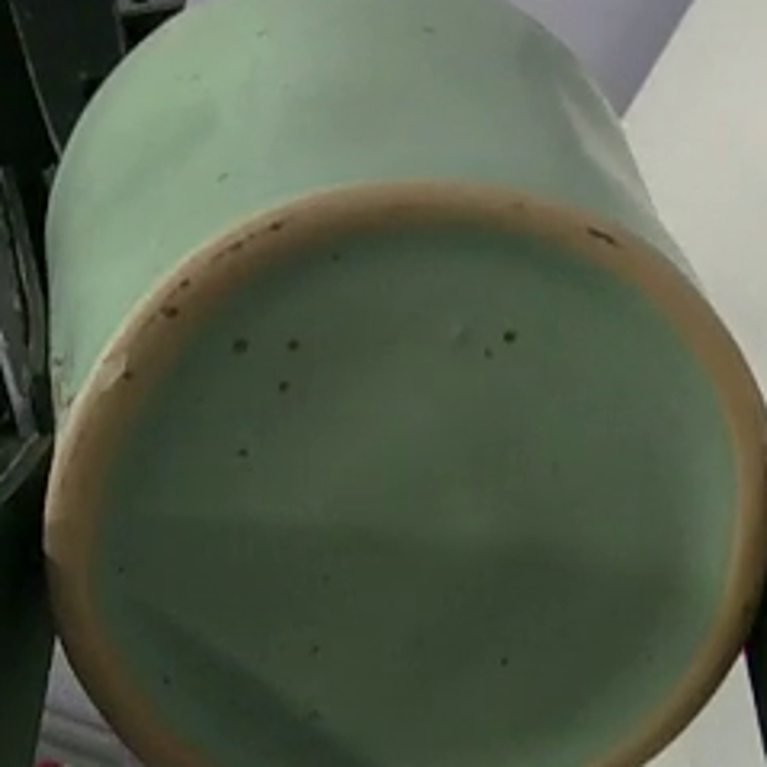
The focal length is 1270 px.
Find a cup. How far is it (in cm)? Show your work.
Position in the image: (415, 486)
Opposite edges: (59, 407), (762, 407)
Span in the image = 762 - 59 = 703 px
Physical span ≈ 6.5 cm
Distance = focal length × physical span / span in the image = 1270 × 6.5 / 703 = 11.7 cm
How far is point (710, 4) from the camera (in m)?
0.776
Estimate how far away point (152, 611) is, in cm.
11.7
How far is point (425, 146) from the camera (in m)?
0.115
